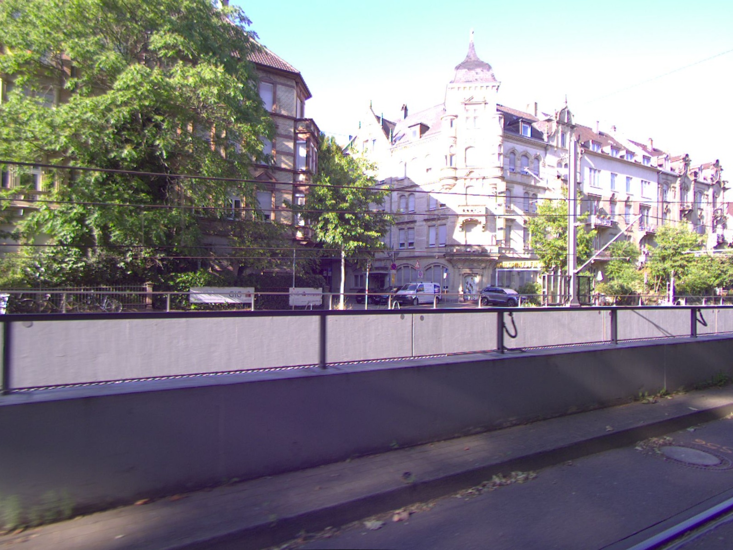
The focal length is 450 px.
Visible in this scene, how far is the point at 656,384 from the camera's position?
593 cm

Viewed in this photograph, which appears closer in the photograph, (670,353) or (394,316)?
(670,353)

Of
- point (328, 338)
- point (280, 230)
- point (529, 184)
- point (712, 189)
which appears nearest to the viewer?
point (328, 338)

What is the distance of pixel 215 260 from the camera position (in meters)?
29.1

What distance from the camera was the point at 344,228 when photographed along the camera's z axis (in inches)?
856

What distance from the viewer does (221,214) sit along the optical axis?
83.3 feet

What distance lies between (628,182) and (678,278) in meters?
12.1

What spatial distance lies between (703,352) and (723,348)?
1.89 feet

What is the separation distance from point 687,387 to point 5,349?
11489 millimetres

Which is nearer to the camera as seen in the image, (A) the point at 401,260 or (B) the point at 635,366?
(B) the point at 635,366

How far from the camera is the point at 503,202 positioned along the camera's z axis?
1765 inches

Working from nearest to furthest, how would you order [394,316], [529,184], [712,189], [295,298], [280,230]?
[394,316] → [295,298] → [280,230] → [529,184] → [712,189]

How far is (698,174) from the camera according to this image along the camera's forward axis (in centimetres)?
6568

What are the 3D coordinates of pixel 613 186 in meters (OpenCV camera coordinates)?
(28.76, -9.91, 53.97)

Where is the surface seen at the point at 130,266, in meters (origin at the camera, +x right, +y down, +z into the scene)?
(-11.66, -0.41, 21.84)

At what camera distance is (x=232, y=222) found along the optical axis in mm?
25702

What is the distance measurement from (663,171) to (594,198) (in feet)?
50.5

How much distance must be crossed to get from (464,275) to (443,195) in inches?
305

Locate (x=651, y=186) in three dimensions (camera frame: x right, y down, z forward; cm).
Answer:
(3578, -1066, 5841)

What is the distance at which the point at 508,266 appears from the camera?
44625mm

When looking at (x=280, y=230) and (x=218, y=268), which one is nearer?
(x=218, y=268)

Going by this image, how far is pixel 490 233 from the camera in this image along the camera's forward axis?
141ft

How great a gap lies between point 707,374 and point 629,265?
1901 inches
